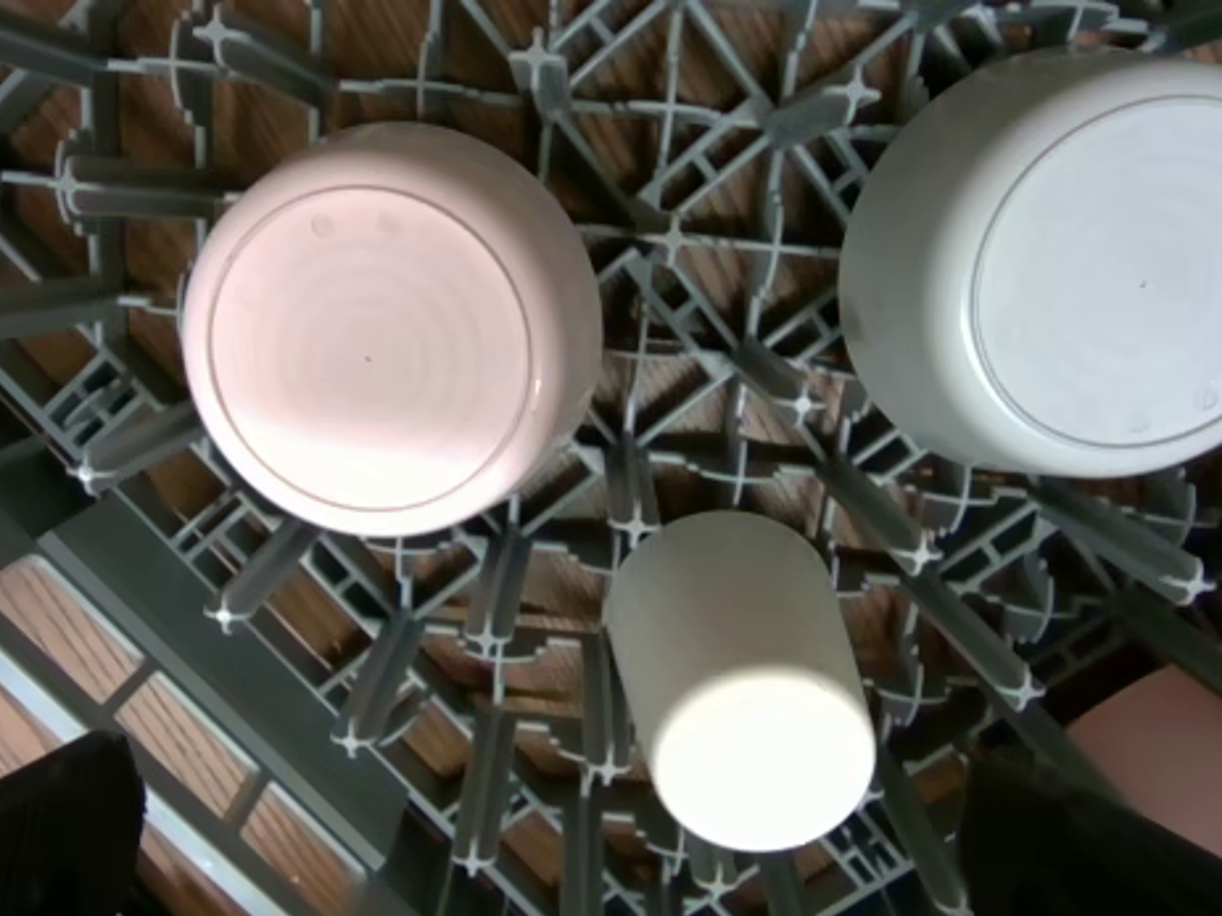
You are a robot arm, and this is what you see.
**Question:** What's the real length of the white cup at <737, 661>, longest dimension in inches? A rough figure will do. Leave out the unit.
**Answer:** 4

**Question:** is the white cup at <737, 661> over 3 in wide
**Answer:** nope

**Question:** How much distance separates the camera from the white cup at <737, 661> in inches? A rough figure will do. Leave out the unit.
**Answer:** 8

